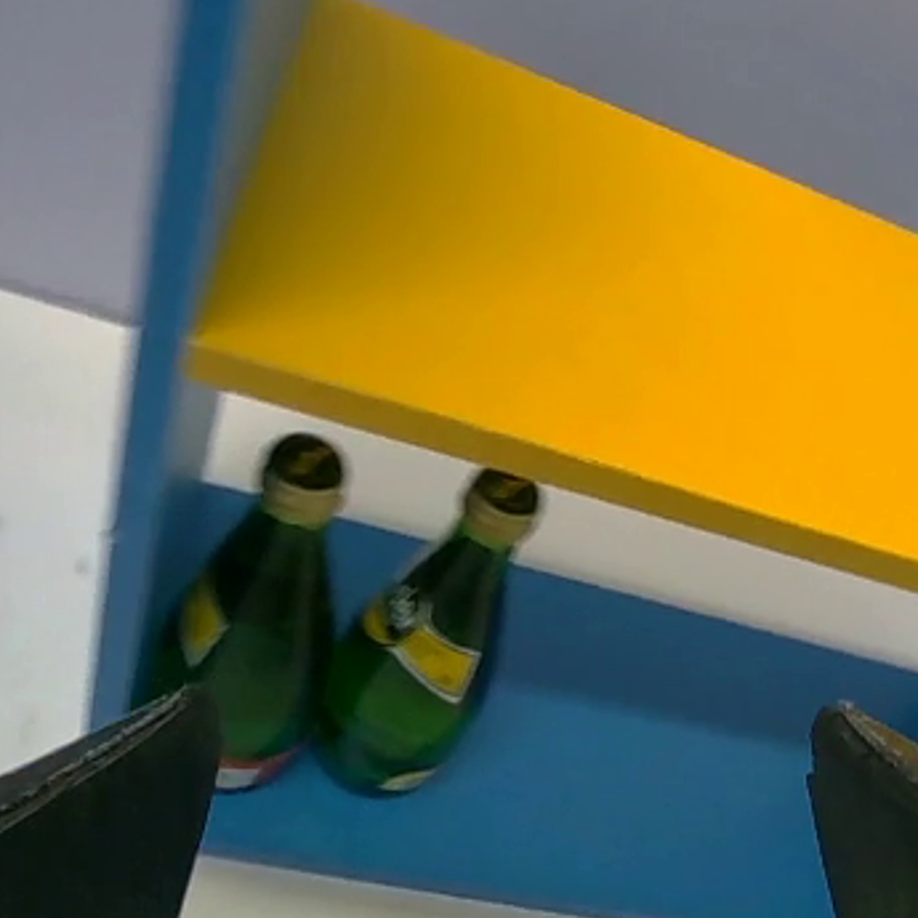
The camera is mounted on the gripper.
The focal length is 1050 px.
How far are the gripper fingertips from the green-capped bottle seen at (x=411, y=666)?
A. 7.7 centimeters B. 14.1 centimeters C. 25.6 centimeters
C.
